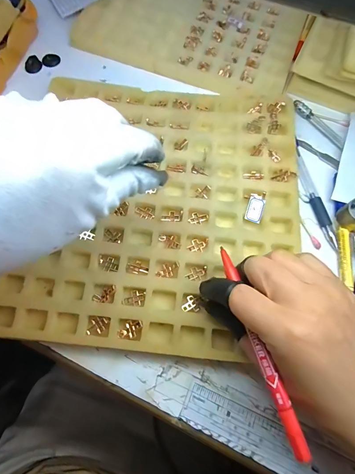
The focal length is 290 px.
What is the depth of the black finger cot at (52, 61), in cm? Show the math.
Edge pixels: (41, 60), (60, 60)
True size ~ 2.3 cm
Size in the image = 60 - 41 = 19 px
Distance = focal length * true size / size in the image = 290 * 2.3 / 19 = 35.1 cm
